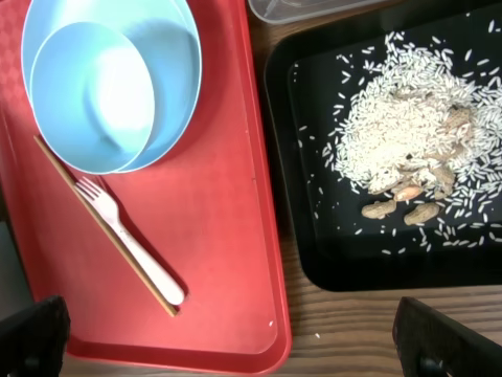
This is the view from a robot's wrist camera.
Distance from the fingertips to the pale blue bowl at (91, 85): 29 cm.
Taken left-right from the claw, the black tray at (344, 262) is located 9 cm right.
Relative to the end effector, the thin wooden stick at (65, 176) falls on the left.
Measured along the approach axis, the fingertips are short of the black tray at (344, 262) by 16 cm.
